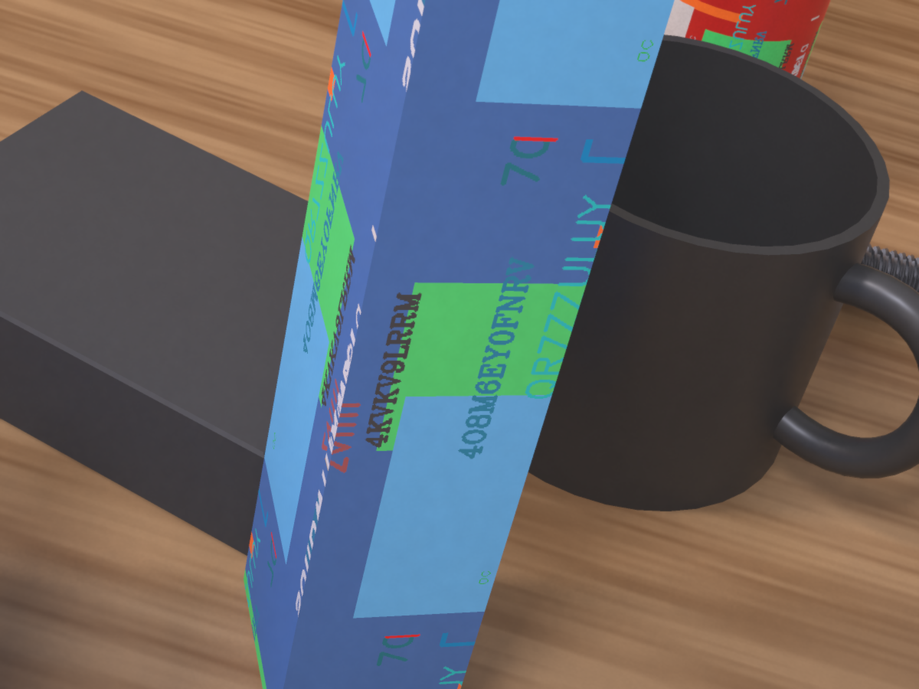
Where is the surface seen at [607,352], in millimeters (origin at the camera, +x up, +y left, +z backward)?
(-2, -34, -396)

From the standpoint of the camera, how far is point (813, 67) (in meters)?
0.62

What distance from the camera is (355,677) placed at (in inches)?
13.48

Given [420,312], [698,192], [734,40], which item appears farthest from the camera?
[734,40]

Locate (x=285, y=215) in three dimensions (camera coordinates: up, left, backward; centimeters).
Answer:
(3.2, 4.4, -43.4)

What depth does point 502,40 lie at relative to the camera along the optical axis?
24.9 cm

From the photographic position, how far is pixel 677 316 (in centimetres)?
38.6

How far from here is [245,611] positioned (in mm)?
376

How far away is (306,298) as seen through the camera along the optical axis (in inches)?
12.51

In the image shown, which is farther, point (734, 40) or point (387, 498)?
point (734, 40)

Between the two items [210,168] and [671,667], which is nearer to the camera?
[671,667]

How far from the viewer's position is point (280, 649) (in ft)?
1.12

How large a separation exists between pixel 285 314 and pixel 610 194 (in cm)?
14.7

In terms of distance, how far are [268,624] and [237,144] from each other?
0.646ft

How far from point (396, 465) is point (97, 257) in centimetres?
13.3

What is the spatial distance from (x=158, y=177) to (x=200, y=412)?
0.09m

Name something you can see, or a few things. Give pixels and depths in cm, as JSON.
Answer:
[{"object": "box", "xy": [145, 308], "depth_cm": 39.6}]

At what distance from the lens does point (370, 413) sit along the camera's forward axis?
0.29 meters
